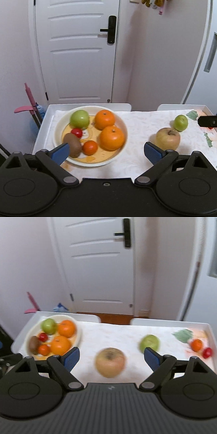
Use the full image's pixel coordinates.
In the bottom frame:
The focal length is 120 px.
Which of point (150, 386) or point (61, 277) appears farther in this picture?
point (61, 277)

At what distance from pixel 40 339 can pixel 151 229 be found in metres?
1.087

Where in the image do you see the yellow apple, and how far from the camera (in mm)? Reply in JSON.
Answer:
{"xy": [110, 362], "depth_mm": 256}

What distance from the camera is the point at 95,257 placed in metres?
1.061

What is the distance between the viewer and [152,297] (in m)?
1.252

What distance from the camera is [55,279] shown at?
1.198 m

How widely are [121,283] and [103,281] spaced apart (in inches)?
7.20

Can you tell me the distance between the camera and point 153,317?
1149 mm

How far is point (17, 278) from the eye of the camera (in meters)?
0.716

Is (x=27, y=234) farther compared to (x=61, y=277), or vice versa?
(x=61, y=277)

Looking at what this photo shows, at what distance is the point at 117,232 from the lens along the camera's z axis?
841 mm

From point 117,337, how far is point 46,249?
115.5 cm

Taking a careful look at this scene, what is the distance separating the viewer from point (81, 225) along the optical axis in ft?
2.741

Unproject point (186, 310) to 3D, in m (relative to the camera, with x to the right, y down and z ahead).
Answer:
(0.291, -0.053, 0.396)

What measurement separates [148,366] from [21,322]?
0.974m

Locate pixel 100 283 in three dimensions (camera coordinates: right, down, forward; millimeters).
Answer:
(-84, -443, 1271)

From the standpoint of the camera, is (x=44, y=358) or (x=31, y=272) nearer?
(x=44, y=358)

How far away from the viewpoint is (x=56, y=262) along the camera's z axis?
3.728 ft
